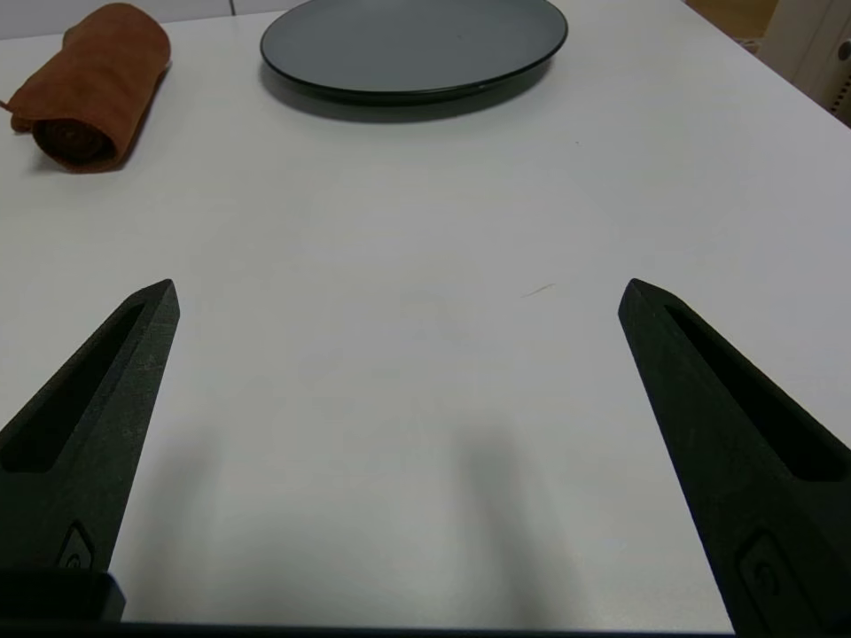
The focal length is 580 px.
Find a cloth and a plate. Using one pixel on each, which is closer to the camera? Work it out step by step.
Cloth: at (87, 86), depth ~ 35.5 cm
Plate: at (413, 43), depth ~ 46.2 cm
Depths: 35.5 < 46.2
Closer to the camera: cloth
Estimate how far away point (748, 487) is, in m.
0.082
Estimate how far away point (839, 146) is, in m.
0.331
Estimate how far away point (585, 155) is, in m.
0.343
